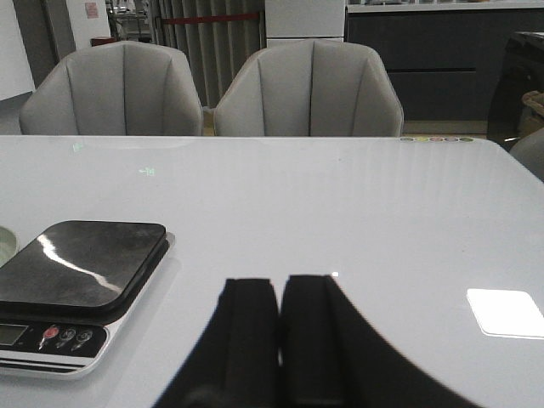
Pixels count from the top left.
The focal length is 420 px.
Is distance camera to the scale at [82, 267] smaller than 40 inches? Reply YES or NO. YES
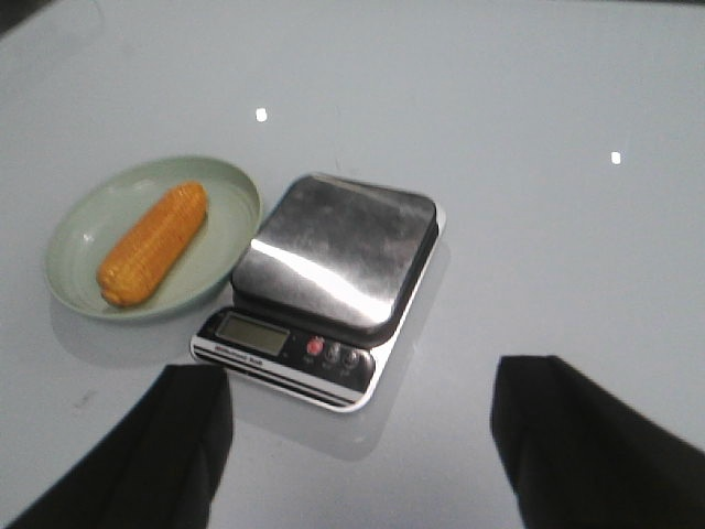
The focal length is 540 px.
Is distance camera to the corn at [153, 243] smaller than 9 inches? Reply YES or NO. NO
